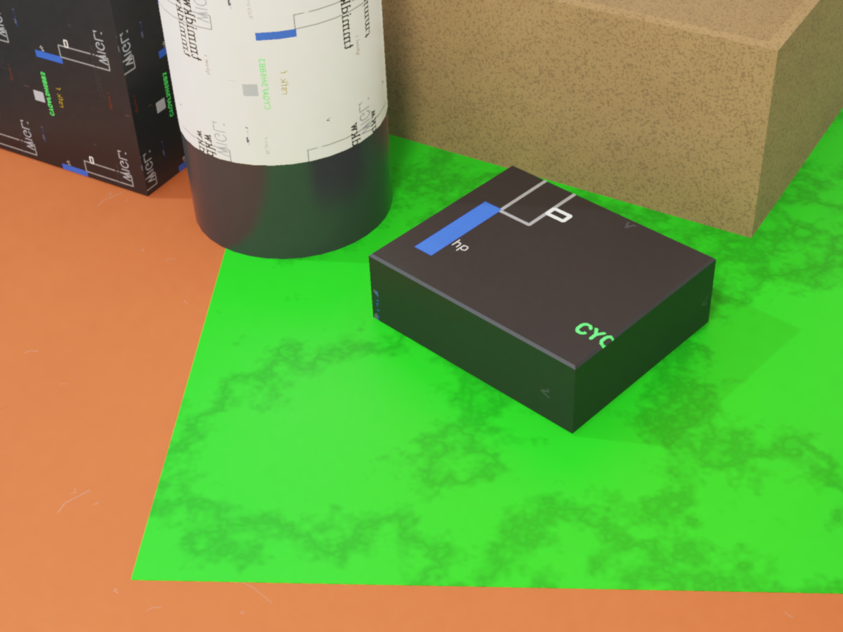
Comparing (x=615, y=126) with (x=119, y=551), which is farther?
(x=615, y=126)

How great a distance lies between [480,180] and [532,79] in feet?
0.153

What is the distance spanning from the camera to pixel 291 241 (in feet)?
1.588

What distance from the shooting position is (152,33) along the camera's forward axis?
1.631 ft

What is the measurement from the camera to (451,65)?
517 mm

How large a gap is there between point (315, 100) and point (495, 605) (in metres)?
0.183

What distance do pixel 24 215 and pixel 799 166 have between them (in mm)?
298

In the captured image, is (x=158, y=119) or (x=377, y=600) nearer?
(x=377, y=600)

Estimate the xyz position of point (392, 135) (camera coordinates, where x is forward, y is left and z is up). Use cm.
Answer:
(55.3, 1.2, 7.4)

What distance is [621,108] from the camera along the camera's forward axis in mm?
487

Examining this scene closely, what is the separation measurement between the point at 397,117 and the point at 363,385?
15.3cm

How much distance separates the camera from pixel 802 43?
0.466 m

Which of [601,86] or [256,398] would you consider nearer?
[256,398]

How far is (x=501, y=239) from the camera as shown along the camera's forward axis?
44.6 centimetres

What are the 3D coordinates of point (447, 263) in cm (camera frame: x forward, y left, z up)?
(43.7, -0.9, 1.7)

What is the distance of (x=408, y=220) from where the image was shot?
0.505m

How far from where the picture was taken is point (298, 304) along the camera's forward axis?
468mm

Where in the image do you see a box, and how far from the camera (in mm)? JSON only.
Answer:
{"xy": [542, 294], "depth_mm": 422}
